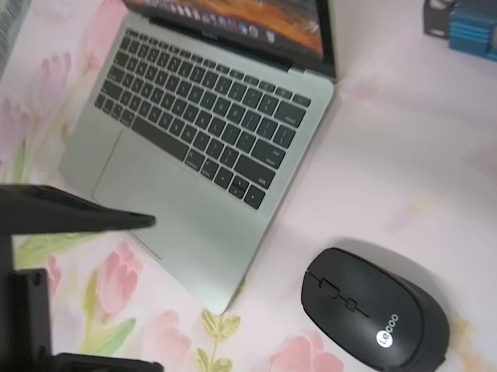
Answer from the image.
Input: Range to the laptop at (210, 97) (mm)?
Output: approx. 350 mm
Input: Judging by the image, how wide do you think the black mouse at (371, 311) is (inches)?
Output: approx. 2.3 in
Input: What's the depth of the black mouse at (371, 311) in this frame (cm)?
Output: approx. 22.6 cm
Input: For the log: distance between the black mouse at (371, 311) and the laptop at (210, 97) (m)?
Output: approx. 0.235 m
